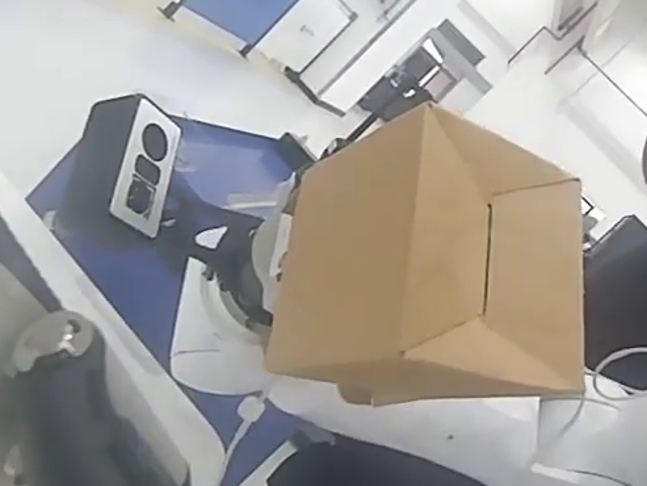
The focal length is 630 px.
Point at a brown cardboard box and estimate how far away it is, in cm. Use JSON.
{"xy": [431, 271], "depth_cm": 19.0}
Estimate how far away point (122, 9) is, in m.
4.185
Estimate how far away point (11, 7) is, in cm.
284.8
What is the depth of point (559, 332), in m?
0.204
